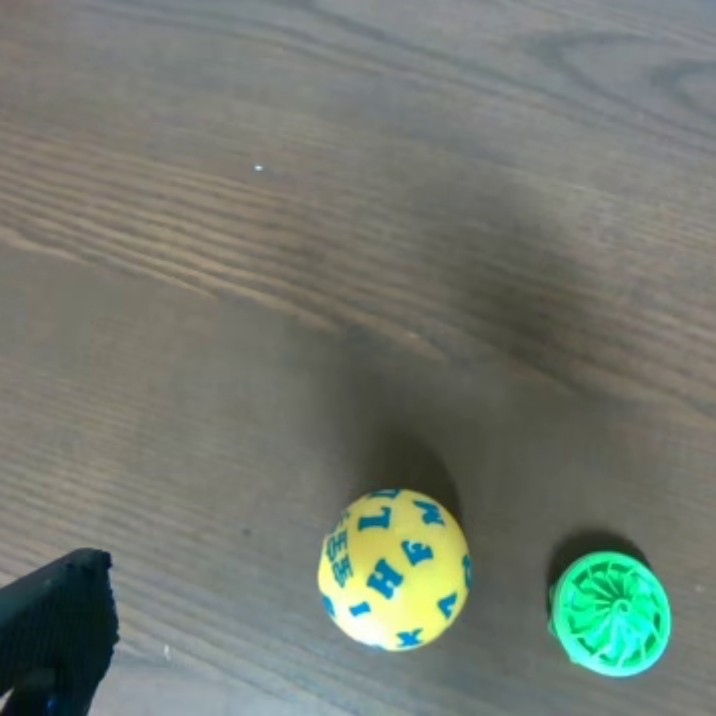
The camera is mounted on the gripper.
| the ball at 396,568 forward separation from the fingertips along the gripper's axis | 0.120 m |
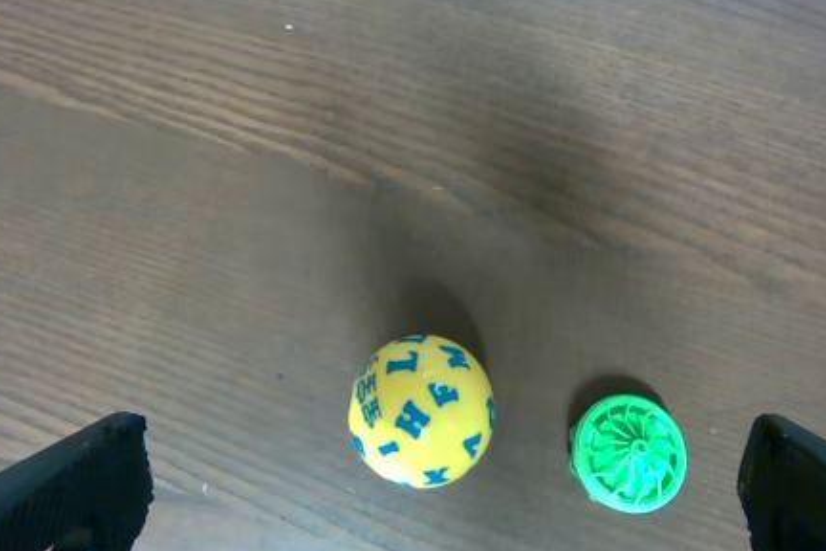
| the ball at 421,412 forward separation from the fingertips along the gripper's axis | 0.122 m |
